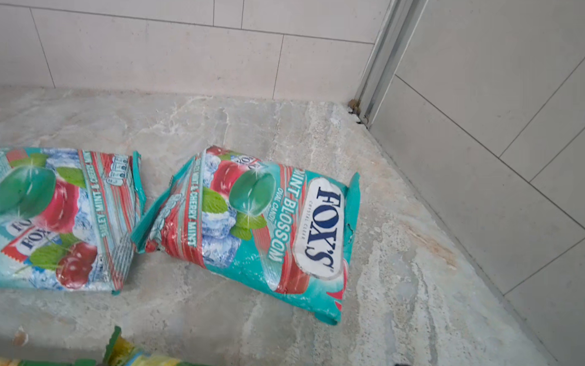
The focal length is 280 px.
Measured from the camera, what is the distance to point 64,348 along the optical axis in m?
0.134

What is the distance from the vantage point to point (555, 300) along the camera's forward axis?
280 millimetres

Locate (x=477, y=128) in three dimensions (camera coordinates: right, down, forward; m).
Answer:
(0.197, -0.052, 0.356)

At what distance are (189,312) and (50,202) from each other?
0.398ft

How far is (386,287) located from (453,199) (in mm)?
196

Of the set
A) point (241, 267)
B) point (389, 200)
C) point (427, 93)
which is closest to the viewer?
point (241, 267)

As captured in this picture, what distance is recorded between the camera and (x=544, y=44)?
31.0 centimetres

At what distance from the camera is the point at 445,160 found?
389 mm

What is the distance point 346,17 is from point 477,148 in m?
0.237

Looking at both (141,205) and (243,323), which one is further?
(141,205)

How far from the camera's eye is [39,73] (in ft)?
1.123

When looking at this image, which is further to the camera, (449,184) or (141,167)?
(449,184)

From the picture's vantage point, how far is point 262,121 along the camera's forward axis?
378mm

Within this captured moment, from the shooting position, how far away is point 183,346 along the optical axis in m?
0.154

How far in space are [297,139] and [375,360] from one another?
244 mm

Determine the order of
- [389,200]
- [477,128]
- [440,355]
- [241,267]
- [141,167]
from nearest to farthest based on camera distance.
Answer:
[241,267] < [440,355] < [141,167] < [389,200] < [477,128]

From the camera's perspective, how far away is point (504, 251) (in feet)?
1.052

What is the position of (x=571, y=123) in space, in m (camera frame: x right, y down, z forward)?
(0.229, -0.043, 0.287)

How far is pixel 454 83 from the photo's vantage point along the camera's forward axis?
0.386m

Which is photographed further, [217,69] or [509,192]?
[217,69]

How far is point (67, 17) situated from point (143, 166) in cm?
22.1

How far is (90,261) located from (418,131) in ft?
1.361

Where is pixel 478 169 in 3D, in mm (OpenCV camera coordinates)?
(199, -10, 352)
